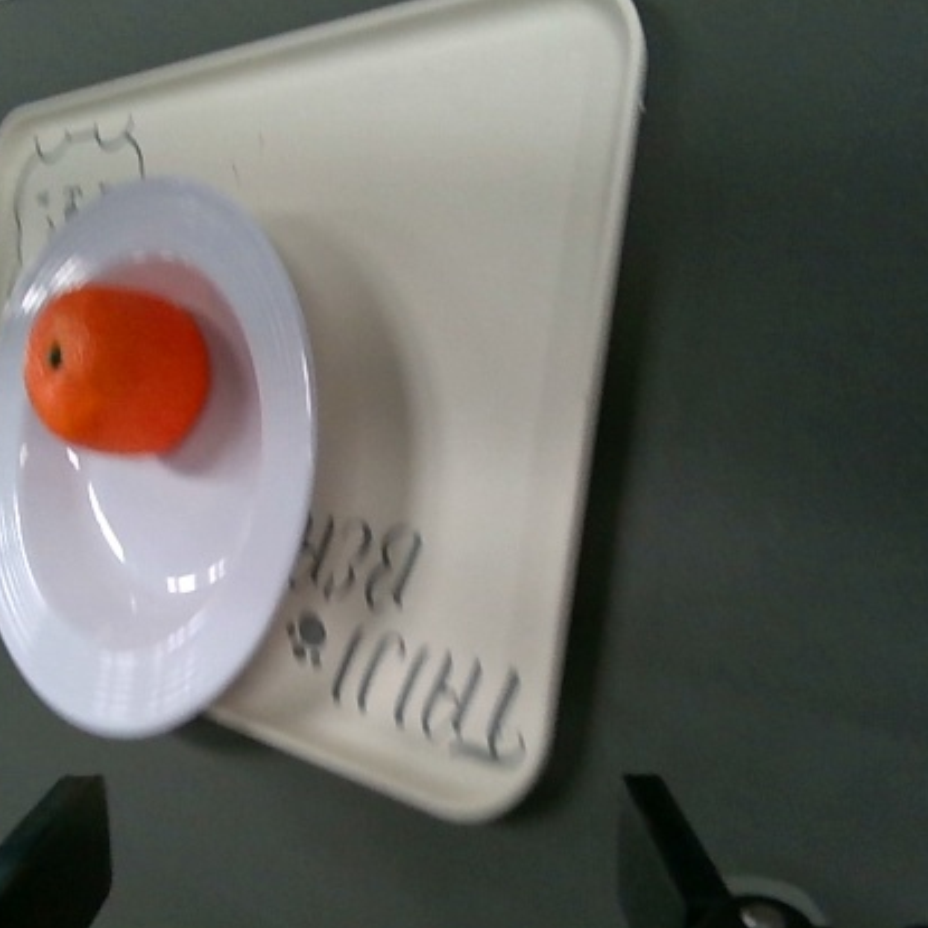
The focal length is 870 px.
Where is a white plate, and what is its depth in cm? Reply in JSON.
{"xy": [135, 569], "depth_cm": 39.7}
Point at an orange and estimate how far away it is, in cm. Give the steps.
Position in the image: (119, 363)
Edges: (28, 355), (209, 385)
Size in pixels = √((209 − 28)² + (385 − 355)²) = 183 px
Physical size ≈ 7.0 cm
Distance from the camera = focal length × physical size ÷ size in pixels = 870 × 7.0 ÷ 183 = 33.3 cm
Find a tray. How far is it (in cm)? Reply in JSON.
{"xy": [428, 150], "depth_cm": 30.8}
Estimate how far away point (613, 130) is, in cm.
26.6
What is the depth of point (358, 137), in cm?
32.8
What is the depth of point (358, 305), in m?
0.325
